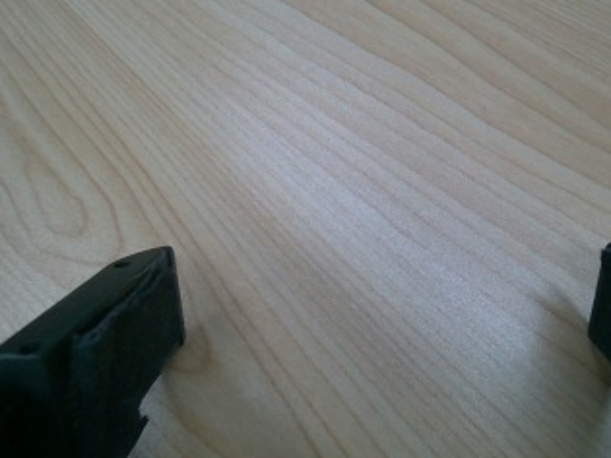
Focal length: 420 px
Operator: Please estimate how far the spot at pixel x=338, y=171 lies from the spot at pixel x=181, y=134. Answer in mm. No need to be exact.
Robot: about 47 millimeters
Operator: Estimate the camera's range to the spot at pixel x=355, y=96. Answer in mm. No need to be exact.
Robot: about 127 millimeters
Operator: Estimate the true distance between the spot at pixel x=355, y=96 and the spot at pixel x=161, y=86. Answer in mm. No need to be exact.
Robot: about 60 millimeters
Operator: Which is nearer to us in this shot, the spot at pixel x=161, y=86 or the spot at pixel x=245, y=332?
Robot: the spot at pixel x=245, y=332
